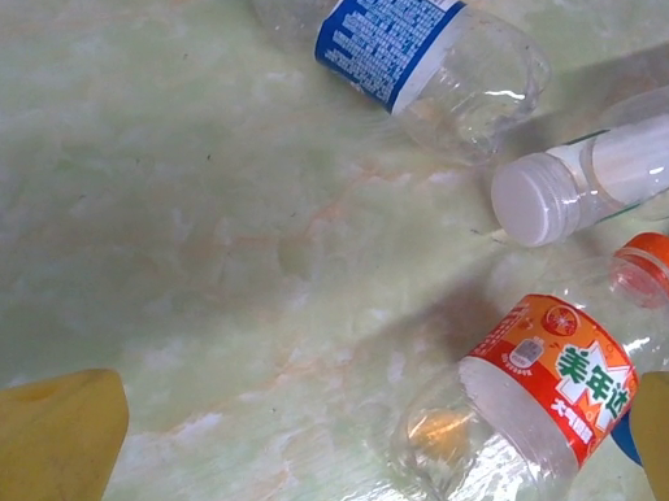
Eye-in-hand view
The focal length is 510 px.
From the camera's view, can you rule out the orange-labelled bottle seen at (547, 395) being to the left of the blue-labelled bottle seen at (391, 25)?
Answer:
yes
Told to pick the object farther left in the photo, which should the robot choose: the orange-labelled bottle seen at (547, 395) or the blue-labelled bottle seen at (391, 25)?
Answer:
the blue-labelled bottle
